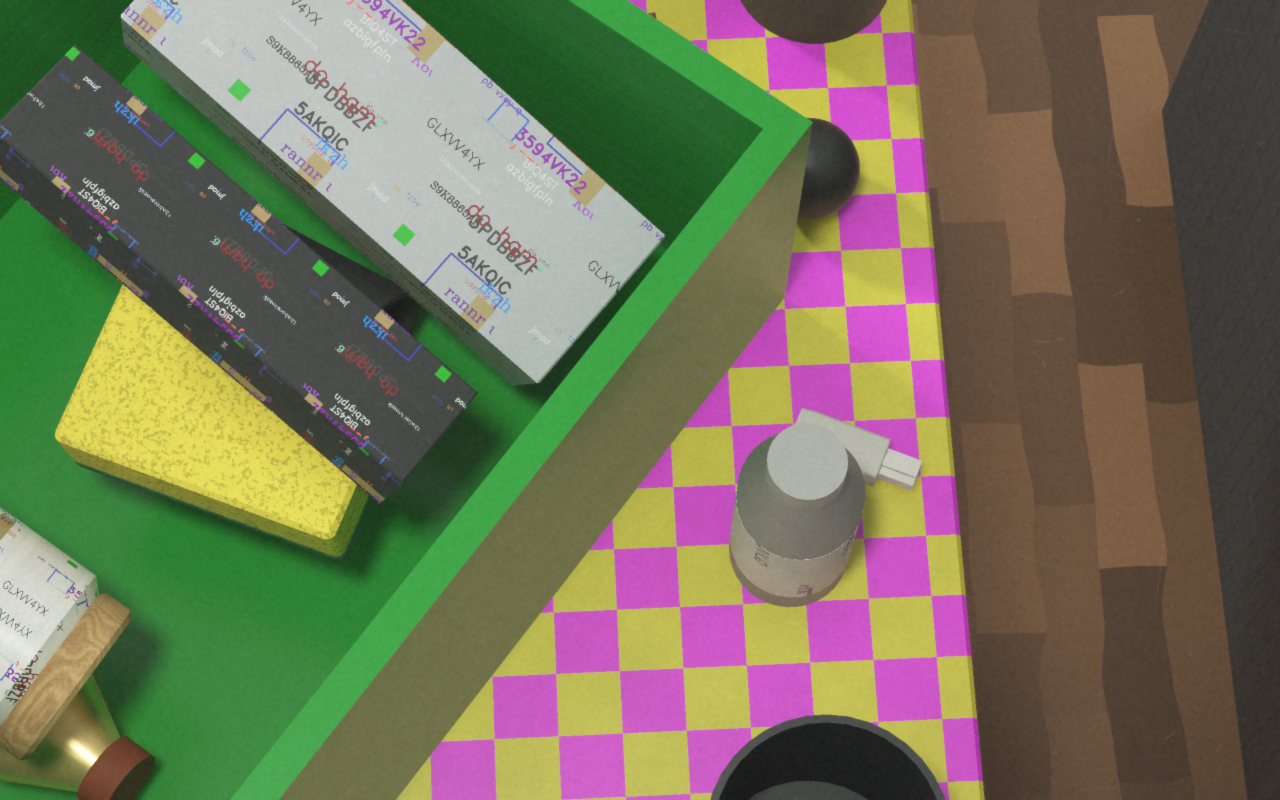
I need to know: is the box at pixel (228,275) over 50 inches from the camera?
A) Yes
B) No
Answer:
B
The bottle at pixel (796,516) — depth?
A) 7.4 inches
B) 13.1 inches
C) 23.2 inches
D) 41.2 inches
Answer:
D
Which one is deeper in the image, the spot at pixel (88,130) or the spot at pixel (1086,613)?
A) the spot at pixel (1086,613)
B) the spot at pixel (88,130)
Answer:
A
